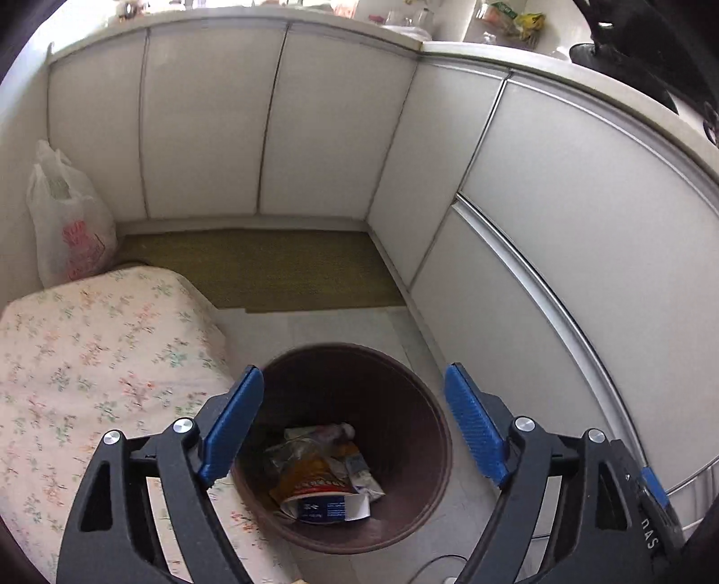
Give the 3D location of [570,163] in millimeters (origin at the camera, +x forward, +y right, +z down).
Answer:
(298, 342, -212)

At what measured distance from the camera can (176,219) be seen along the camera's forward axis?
2.580ft

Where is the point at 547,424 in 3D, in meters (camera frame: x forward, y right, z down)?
(0.348, 0.328, 0.215)

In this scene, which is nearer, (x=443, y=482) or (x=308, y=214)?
(x=443, y=482)

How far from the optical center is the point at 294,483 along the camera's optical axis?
0.393 m

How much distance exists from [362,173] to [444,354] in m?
0.641

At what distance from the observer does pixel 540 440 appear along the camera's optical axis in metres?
0.058

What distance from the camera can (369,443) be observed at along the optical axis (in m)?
0.462

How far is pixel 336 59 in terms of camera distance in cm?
56.6

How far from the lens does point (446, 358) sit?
62.6cm

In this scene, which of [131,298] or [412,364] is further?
[412,364]

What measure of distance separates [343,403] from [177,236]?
0.824m

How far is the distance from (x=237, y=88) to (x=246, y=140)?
0.561 feet

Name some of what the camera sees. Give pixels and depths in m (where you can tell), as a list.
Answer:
- brown trash bin (427, 431): 0.323 m
- clear plastic bottle (310, 442)
- blue-and-white carton (323, 506): 0.342 m
- white plastic bag (67, 225)
- green-brown mat (269, 270): 0.835 m
- floral cloth (90, 358)

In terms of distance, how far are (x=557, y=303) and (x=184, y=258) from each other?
97.3 centimetres

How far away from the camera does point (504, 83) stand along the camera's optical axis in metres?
0.371

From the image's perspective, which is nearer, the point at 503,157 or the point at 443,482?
the point at 443,482

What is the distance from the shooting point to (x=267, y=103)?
2.019ft
